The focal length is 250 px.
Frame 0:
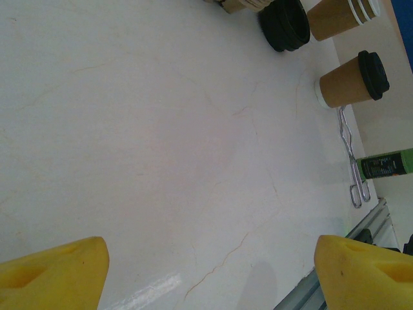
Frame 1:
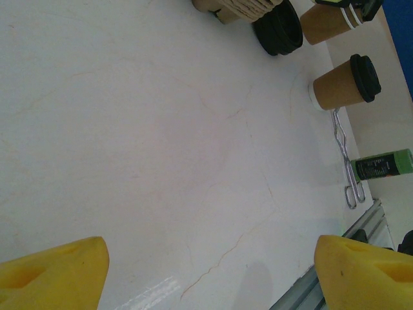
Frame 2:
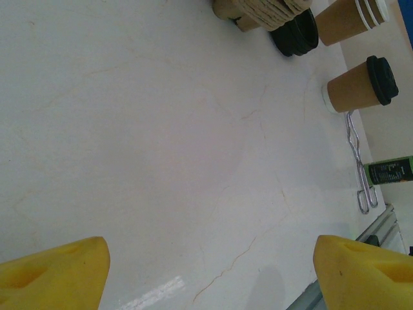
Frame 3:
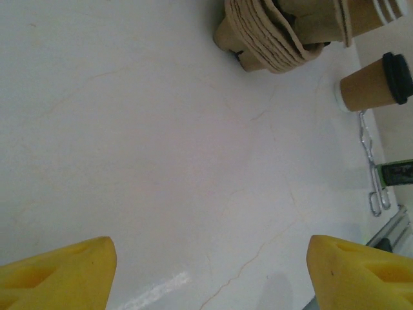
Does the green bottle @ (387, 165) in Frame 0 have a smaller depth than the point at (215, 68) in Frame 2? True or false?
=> false
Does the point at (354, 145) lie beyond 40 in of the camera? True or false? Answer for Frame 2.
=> false
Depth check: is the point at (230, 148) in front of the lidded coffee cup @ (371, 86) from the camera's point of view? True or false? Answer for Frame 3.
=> true
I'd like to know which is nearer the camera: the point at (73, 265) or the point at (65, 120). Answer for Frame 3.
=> the point at (73, 265)
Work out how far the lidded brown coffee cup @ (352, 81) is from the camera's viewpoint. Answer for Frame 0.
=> 16.9 in
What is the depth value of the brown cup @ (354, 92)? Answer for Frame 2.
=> 17.3 in
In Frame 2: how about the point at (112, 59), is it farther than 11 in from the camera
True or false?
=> false
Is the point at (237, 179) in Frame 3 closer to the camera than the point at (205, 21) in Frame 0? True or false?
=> true
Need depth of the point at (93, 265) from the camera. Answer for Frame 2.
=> 3.3 in
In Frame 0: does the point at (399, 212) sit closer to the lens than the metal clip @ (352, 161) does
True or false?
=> false
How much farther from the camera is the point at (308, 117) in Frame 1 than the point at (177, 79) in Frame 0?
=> 8.4 in
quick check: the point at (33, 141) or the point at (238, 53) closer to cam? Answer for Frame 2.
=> the point at (33, 141)
